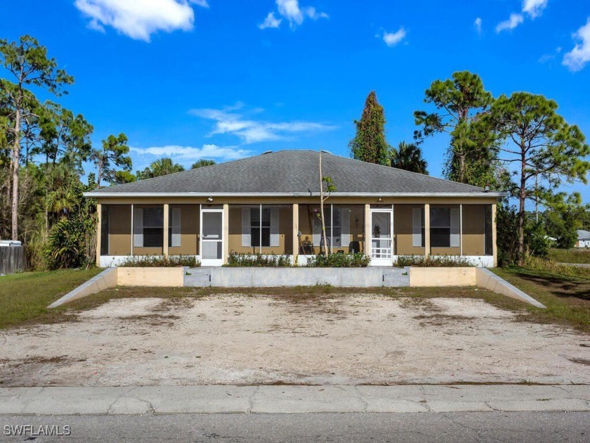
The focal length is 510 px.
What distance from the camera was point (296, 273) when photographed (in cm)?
1842

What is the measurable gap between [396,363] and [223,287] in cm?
1141

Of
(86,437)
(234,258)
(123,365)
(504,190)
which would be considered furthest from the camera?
(504,190)

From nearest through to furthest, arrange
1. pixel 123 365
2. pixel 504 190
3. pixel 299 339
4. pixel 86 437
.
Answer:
pixel 86 437 < pixel 123 365 < pixel 299 339 < pixel 504 190

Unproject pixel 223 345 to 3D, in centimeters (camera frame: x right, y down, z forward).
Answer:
(-126, 217, 893)

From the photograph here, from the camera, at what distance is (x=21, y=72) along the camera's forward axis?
3347 cm

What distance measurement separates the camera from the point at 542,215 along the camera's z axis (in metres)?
25.7

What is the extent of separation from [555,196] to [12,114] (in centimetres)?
3264

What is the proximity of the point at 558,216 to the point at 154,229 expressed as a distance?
752 inches

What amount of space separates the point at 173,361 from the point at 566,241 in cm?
7013

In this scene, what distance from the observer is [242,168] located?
25359mm

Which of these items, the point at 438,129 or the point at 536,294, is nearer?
the point at 536,294

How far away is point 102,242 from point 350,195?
10.7m

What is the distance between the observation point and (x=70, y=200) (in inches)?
879

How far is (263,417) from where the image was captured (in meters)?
5.35

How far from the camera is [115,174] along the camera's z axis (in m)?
42.8

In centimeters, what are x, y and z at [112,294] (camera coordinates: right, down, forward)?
(-573, 231, 1602)

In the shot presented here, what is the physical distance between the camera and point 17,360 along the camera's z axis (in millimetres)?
7684

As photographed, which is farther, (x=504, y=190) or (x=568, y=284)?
(x=504, y=190)

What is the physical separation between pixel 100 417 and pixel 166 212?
53.5 feet

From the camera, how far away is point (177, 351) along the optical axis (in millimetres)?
8406

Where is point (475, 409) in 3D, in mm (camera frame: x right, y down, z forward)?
(1974, 2059, 5586)

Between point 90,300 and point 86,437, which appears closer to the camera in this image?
point 86,437
